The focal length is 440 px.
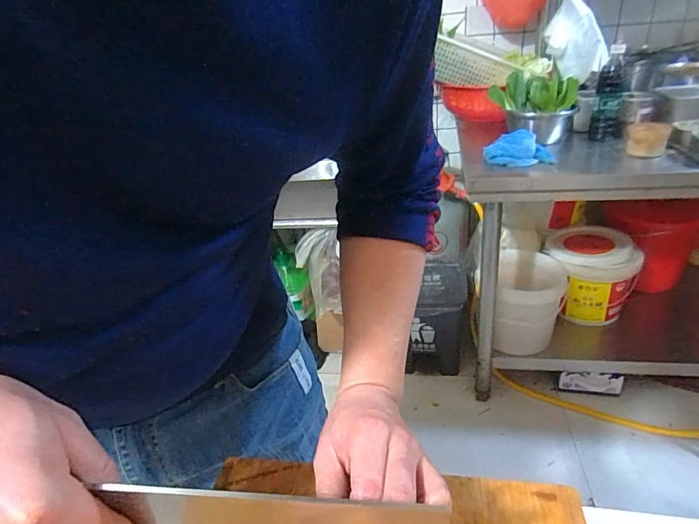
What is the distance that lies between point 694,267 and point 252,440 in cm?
190.2

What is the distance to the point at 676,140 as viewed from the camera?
3.368ft

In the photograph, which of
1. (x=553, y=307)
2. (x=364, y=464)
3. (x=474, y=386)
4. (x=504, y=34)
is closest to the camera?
(x=364, y=464)

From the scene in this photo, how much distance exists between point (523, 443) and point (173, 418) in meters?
1.194

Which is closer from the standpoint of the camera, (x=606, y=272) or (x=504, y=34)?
(x=504, y=34)

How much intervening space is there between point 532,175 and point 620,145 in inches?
12.55

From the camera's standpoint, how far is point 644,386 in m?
1.503

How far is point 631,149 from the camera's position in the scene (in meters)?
1.048

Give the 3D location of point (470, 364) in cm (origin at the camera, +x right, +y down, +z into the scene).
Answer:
(42.8, 36.3, 155.6)

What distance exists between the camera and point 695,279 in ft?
5.592

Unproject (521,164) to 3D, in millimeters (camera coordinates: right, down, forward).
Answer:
(416, -238, 1070)

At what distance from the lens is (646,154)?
1028 mm

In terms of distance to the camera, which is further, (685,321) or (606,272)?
(685,321)

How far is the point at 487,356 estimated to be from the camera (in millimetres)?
1373

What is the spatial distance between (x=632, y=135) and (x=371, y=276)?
0.953 metres

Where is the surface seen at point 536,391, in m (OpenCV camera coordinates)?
(0.621, 0.433, 1.468)

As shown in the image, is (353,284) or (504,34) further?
(504,34)

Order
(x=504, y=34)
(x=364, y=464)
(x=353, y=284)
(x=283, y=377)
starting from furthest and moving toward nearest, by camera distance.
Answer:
(x=504, y=34) > (x=283, y=377) > (x=353, y=284) > (x=364, y=464)

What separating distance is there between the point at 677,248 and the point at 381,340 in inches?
61.95

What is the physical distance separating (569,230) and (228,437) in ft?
4.342

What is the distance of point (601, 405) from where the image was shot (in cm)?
143.3

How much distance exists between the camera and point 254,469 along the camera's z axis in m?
0.395

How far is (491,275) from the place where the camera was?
48.35 inches
